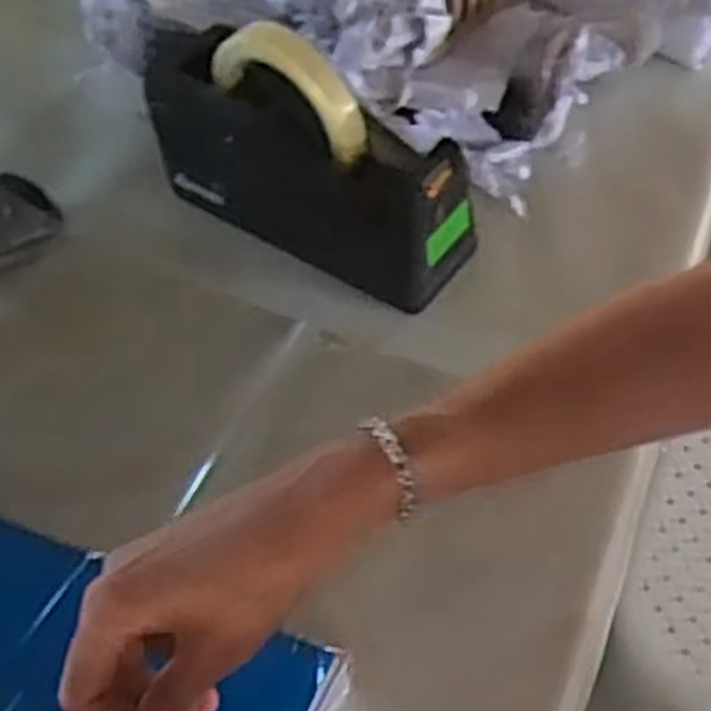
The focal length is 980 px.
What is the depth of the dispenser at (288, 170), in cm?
61.0
